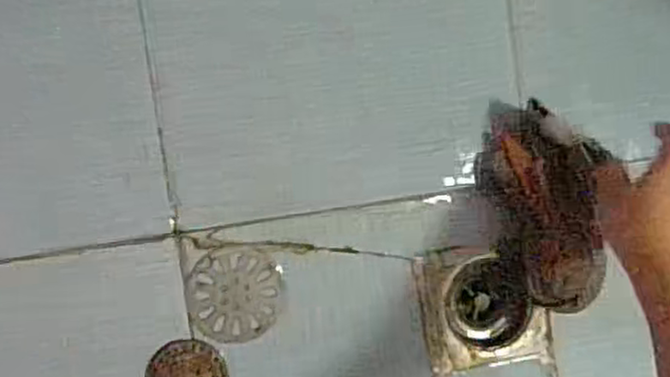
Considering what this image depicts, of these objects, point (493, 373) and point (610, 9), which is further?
point (610, 9)

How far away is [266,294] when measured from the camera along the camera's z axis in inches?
21.68

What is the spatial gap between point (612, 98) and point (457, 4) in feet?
1.043

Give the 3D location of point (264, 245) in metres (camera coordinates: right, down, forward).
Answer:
(-0.057, 0.046, 0.548)

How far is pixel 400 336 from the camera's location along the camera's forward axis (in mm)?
581

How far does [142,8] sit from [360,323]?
0.308 meters

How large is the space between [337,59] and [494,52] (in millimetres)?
133

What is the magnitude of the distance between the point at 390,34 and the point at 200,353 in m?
0.311

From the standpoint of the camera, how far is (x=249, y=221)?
1.823 ft

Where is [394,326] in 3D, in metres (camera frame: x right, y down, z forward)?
(0.049, 0.115, 0.580)

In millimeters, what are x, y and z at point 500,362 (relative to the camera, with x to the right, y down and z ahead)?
(140, 149, 600)

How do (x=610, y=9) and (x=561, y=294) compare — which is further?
(x=610, y=9)

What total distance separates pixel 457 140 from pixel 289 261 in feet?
0.587

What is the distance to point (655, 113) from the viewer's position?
799 mm

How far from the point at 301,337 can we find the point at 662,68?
512 mm

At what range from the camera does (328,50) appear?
588mm

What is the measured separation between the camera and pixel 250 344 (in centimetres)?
54.8

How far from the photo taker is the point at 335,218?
57.6 centimetres

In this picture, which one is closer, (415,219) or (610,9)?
(415,219)

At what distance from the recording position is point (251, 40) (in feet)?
1.849

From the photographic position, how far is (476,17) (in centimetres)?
59.4
